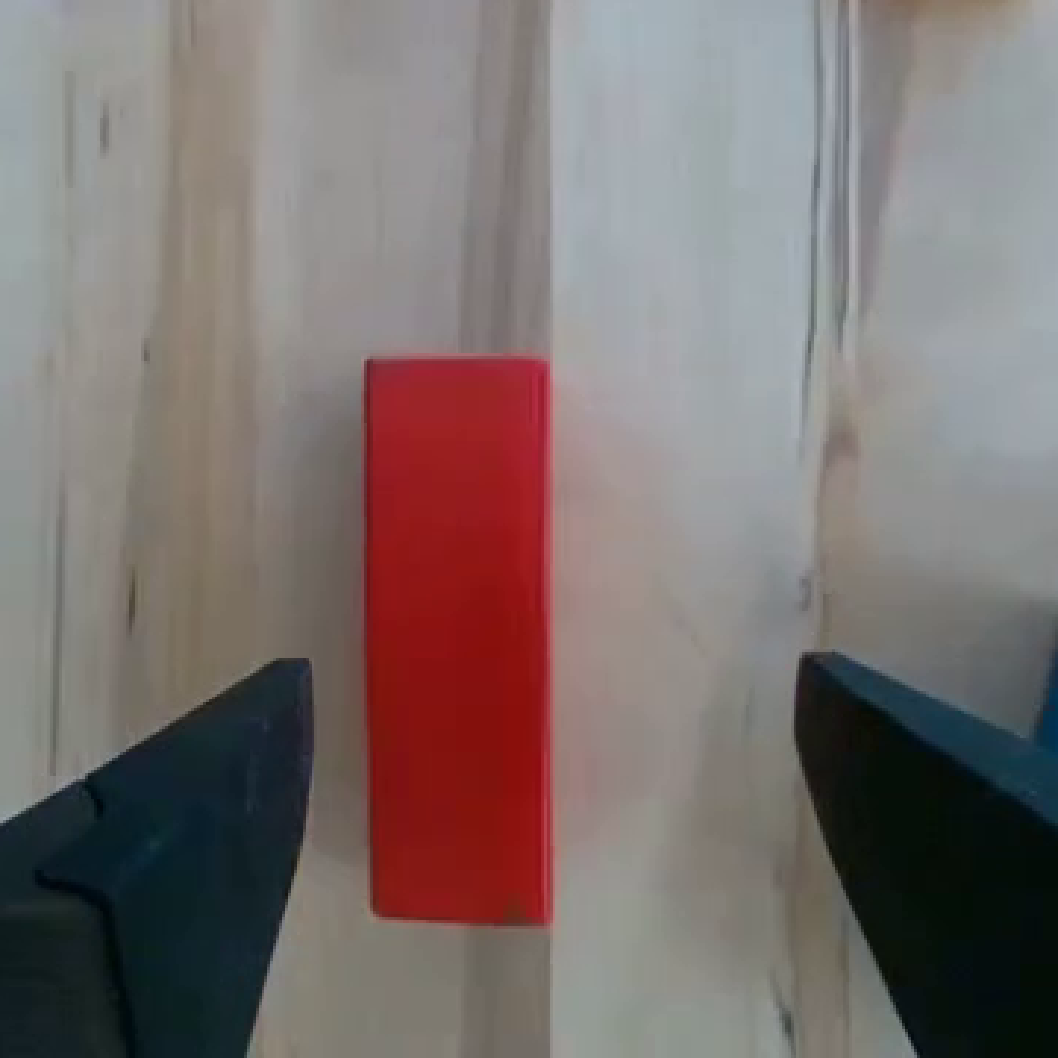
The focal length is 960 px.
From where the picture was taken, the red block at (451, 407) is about 12.9 centimetres away.
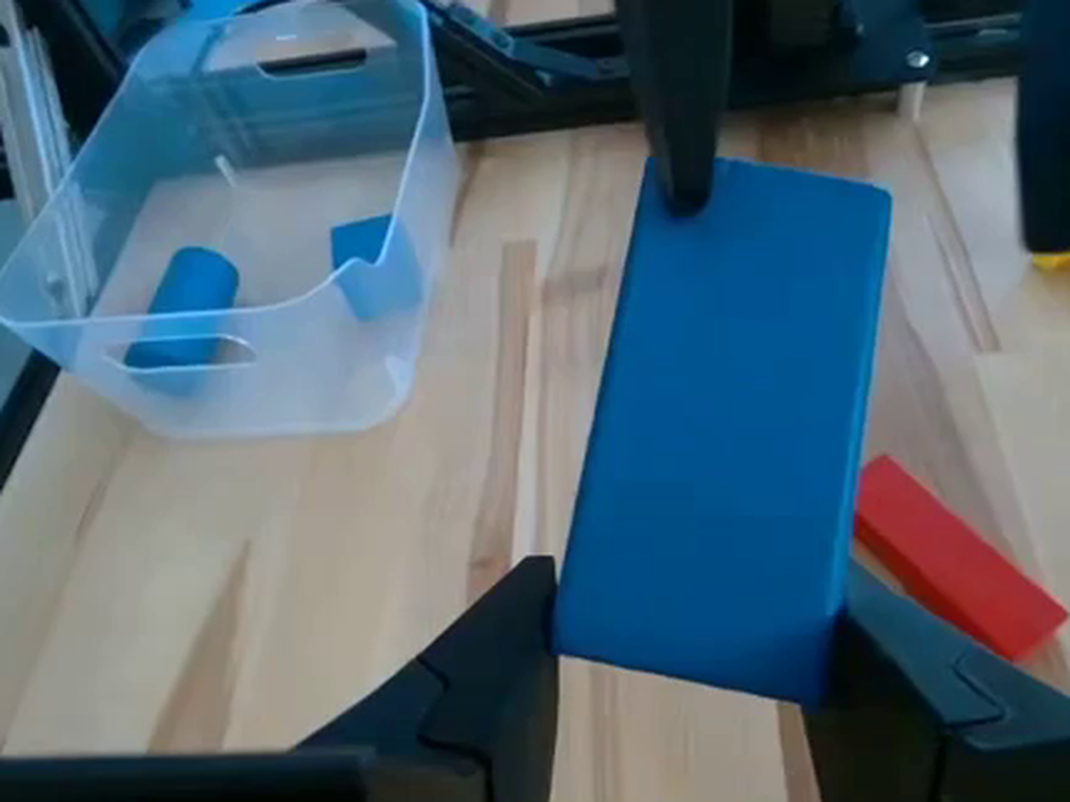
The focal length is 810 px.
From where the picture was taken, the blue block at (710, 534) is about 8.6 centimetres away.
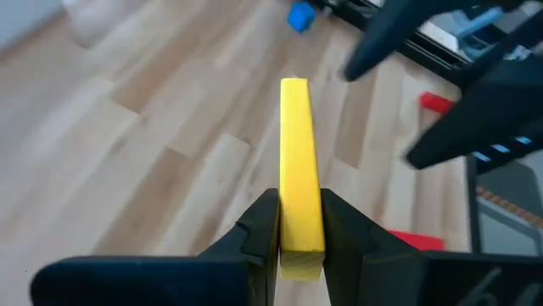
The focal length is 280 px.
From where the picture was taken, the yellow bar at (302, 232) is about 8.6 centimetres away.
